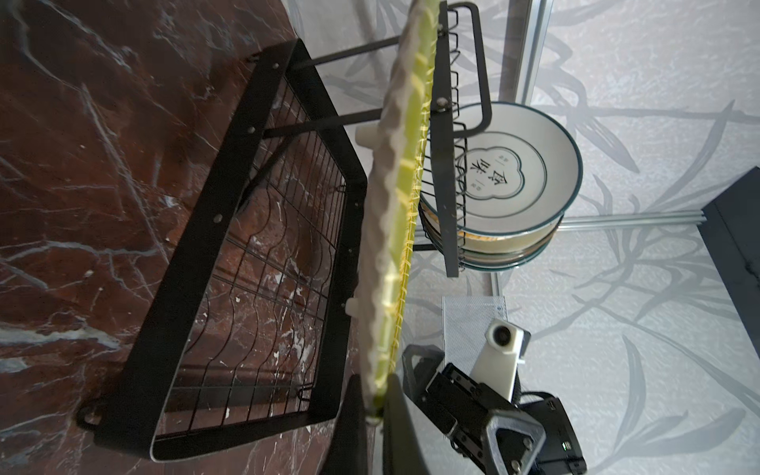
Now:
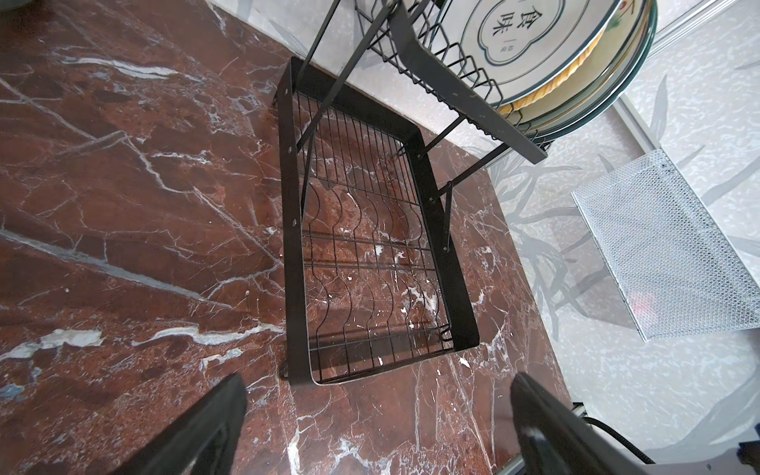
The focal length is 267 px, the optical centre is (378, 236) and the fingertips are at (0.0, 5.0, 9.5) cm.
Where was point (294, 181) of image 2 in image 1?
[243, 170]
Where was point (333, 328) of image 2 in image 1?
[193, 359]
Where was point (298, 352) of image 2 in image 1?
[138, 391]
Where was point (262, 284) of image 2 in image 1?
[119, 269]
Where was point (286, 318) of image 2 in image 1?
[140, 333]
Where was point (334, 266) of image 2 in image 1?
[230, 280]
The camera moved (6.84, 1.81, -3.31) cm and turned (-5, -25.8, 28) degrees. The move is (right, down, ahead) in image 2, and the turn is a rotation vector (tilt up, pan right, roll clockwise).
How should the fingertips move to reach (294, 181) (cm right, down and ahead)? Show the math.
Same point in image 1: (243, 170)
Lens distortion: small
With the camera's turn undone = (243, 170) rotated by (5, 25.8, -28) degrees = (350, 192)
Parallax in x = 350 - 294 = 56 px
Pixels from centre = 350 - 378 = -28 px
Depth = (focal length * move right - pixels from centre * move ahead) / parallax = (267 * 6.84 - (-28) * (-3.31)) / 56 = (1826.28 - 92.68) / 56 = 1733.6 / 56 = 31.0 cm
Right of the camera: about -9.7 cm
Down from the camera: about -6.0 cm
Offset = (right, down, depth) - fingertips = (-9.7, -6.0, 31.0) - (0.0, 5.0, 9.5) = (-9.7, -11.0, 21.5) cm
Would closing now pinch that exact spot? no
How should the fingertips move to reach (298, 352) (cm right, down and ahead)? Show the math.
Same point in image 1: (138, 391)
Lens distortion: small
With the camera's turn undone = (138, 391) rotated by (5, 25.8, -28) degrees = (370, 385)
Parallax in x = 370 - 298 = 72 px
Pixels from centre = 370 - 378 = -8 px
Depth = (focal length * move right - pixels from centre * move ahead) / parallax = (267 * 6.84 - (-8) * (-3.31)) / 72 = (1826.28 - 26.48) / 72 = 1799.8 / 72 = 25.0 cm
Right of the camera: about -7.5 cm
Down from the camera: about 10.2 cm
Offset = (right, down, depth) - fingertips = (-7.5, 10.2, 25.0) - (0.0, 5.0, 9.5) = (-7.5, 5.2, 15.5) cm
Would closing now pinch that exact spot? no
